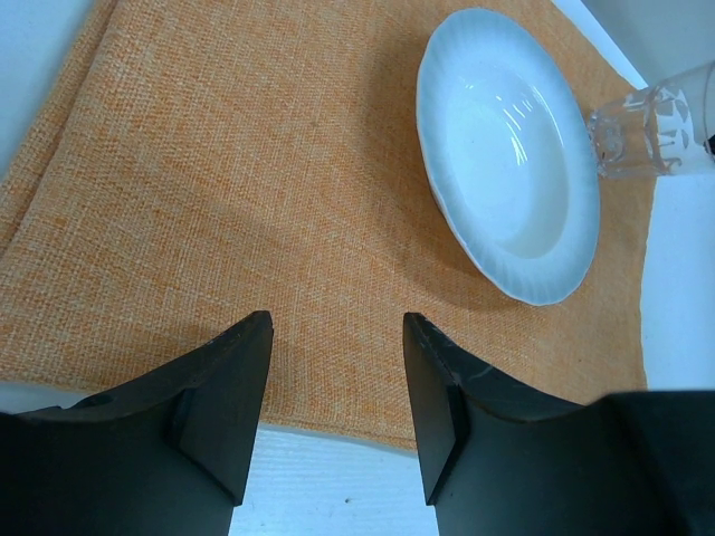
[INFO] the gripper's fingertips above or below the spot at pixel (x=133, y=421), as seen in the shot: above
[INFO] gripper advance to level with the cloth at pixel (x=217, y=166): 68 mm
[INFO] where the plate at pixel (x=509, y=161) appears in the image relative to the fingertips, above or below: above
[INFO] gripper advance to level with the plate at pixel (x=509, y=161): 171 mm
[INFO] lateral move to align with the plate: right by 111 mm
